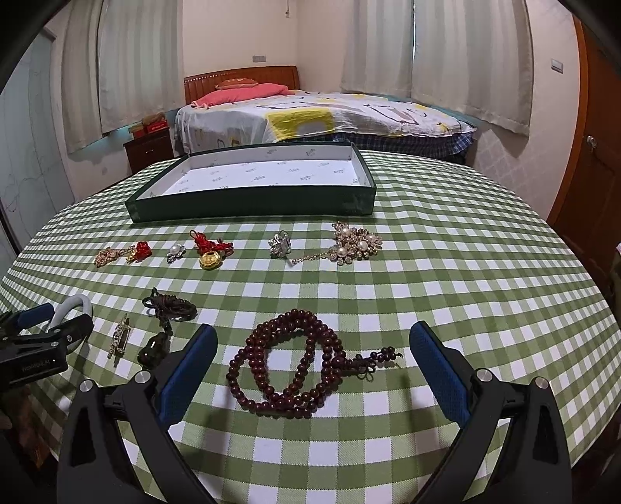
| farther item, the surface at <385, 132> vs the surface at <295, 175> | The surface at <385, 132>. |
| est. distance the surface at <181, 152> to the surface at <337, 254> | 260 cm. |
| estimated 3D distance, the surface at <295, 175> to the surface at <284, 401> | 32 cm. |
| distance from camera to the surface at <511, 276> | 18 cm. |
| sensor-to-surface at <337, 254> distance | 21 cm. |
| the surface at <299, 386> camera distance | 12 cm. |
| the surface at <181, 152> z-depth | 206 cm. |
